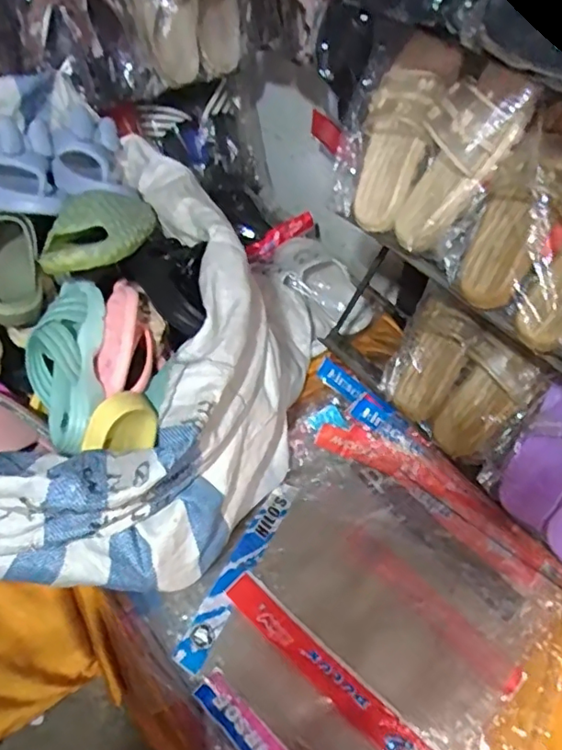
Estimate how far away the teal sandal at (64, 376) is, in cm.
73.9
